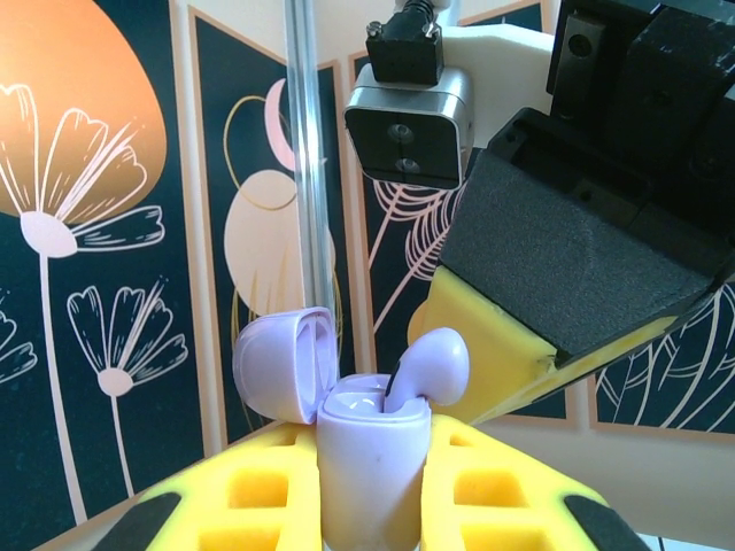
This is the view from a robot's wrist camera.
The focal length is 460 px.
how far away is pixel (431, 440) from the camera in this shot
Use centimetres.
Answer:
Approximately 7.9 centimetres
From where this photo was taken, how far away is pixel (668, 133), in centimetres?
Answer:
Approximately 9.9 centimetres
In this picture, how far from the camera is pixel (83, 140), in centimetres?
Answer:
Approximately 48.4 centimetres
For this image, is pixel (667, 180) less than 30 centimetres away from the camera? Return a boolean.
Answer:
True
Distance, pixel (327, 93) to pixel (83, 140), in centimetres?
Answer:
Approximately 45.0 centimetres
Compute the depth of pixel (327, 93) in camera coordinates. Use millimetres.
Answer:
Approximately 820 millimetres
